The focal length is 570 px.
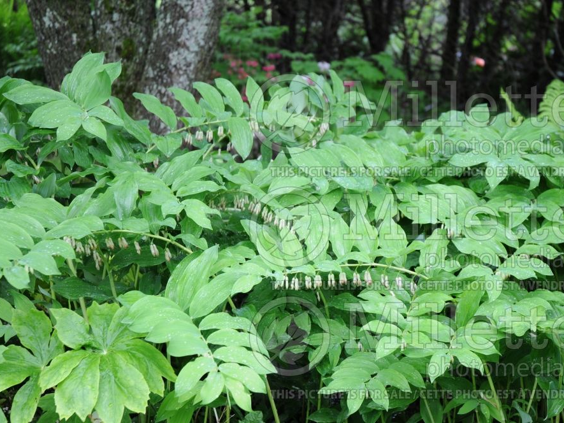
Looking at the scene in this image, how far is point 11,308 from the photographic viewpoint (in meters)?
1.57

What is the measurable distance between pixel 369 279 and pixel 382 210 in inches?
14.3

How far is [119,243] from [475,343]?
103 centimetres

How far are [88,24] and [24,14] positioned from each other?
100 inches

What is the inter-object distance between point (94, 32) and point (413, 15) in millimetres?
6115

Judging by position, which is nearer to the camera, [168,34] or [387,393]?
[387,393]

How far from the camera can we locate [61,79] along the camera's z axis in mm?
3311

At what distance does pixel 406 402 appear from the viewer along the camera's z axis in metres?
1.69

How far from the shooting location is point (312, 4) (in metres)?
7.81

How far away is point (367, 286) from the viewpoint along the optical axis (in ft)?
5.47

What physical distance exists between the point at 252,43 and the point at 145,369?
5695 millimetres

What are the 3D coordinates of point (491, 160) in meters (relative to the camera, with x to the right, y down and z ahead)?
(0.73, -0.18, 1.99)

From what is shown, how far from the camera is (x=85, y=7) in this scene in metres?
3.32

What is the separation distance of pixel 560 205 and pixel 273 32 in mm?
5061

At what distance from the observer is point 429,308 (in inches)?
62.0

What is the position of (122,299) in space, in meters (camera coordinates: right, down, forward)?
(-0.40, 0.22, 1.45)

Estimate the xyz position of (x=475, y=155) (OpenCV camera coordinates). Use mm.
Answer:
(694, -200, 2039)

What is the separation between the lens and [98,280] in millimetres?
1913

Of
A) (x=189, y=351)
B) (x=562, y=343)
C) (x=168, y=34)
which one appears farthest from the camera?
(x=168, y=34)

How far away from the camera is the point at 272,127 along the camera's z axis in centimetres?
223

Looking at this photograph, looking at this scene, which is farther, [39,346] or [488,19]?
[488,19]

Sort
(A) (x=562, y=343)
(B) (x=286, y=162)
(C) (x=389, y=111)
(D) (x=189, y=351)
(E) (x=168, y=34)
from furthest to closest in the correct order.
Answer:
1. (C) (x=389, y=111)
2. (E) (x=168, y=34)
3. (B) (x=286, y=162)
4. (A) (x=562, y=343)
5. (D) (x=189, y=351)
